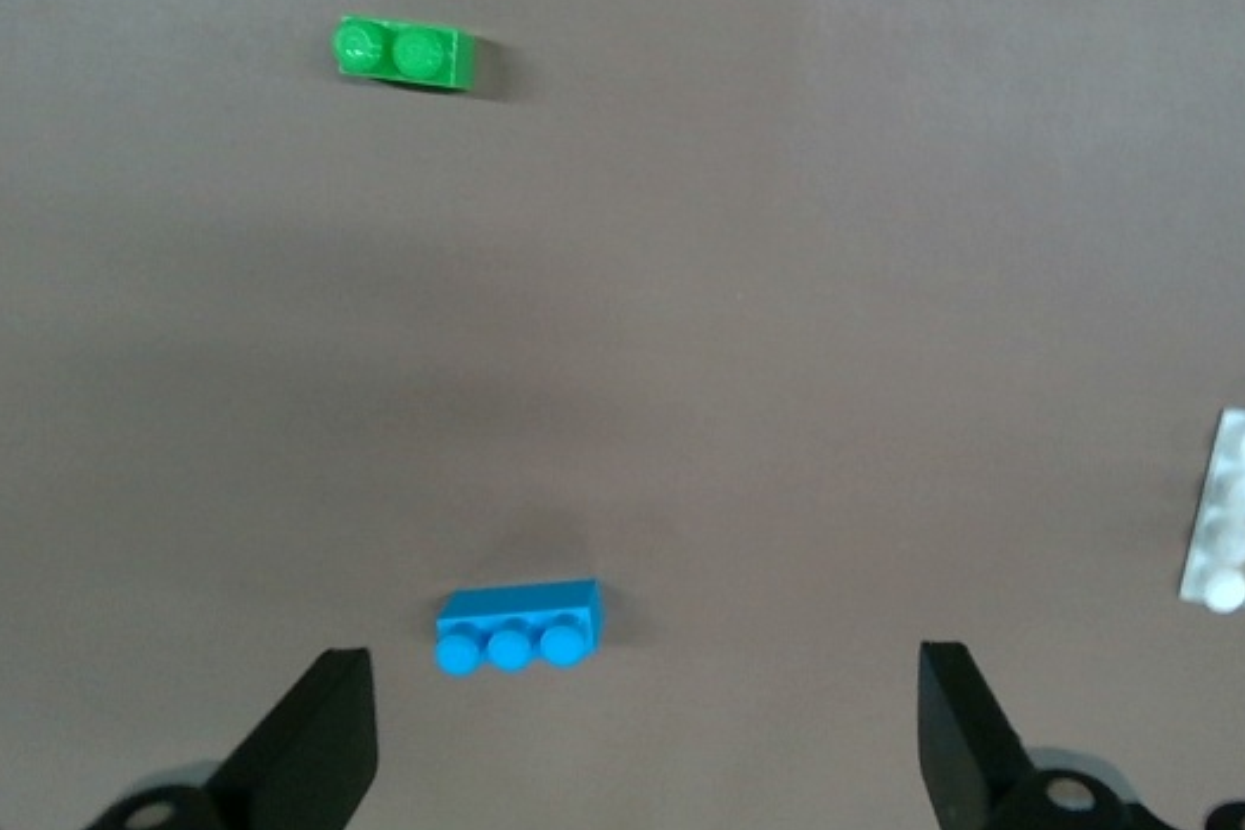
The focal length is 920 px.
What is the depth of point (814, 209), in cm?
54.5
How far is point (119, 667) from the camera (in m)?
0.604
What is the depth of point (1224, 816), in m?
0.103
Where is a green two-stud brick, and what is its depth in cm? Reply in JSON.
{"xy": [373, 48], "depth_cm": 47.5}
